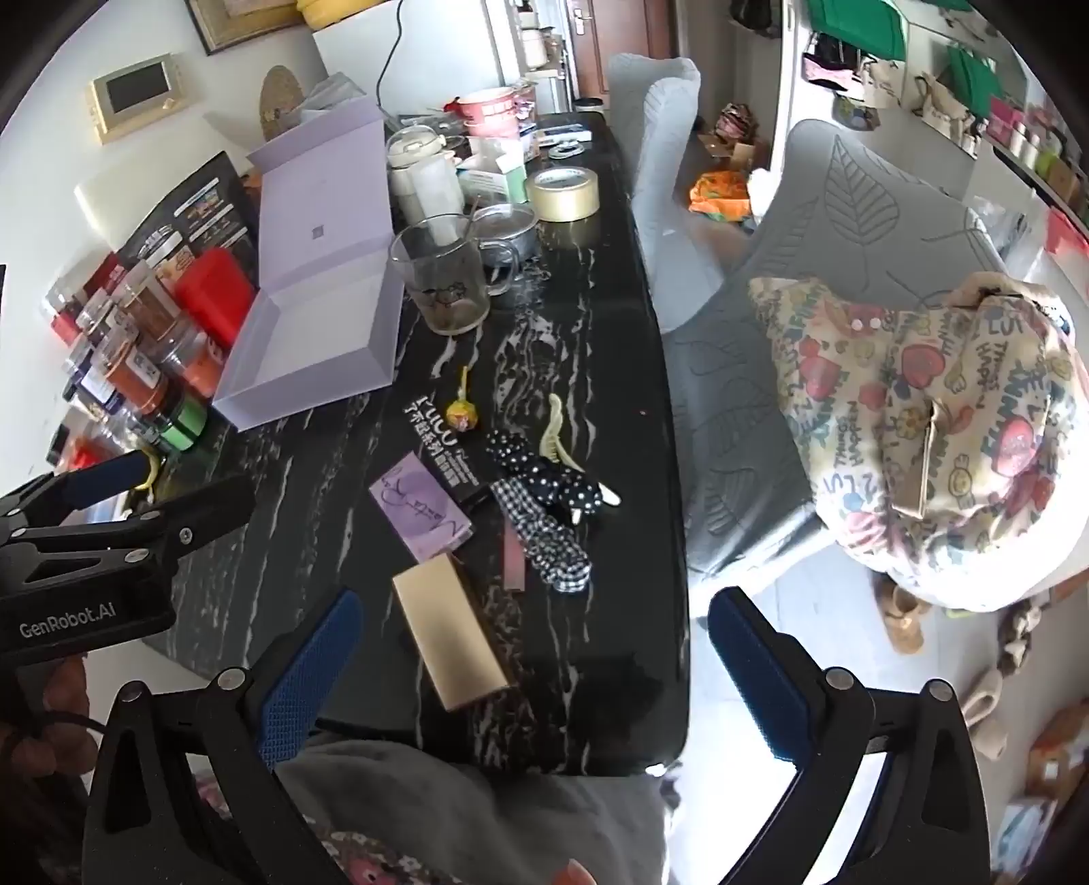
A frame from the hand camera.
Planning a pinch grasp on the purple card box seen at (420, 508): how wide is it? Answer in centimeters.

Something like 5cm.

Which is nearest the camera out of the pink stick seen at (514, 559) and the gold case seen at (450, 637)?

That would be the gold case.

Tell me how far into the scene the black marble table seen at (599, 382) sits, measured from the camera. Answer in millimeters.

Depth: 372mm.

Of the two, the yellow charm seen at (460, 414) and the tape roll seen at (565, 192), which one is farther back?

Probably the tape roll.

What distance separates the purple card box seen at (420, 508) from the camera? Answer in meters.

It's roughly 0.32m from the lens.

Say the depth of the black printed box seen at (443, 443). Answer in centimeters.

34cm from the camera.

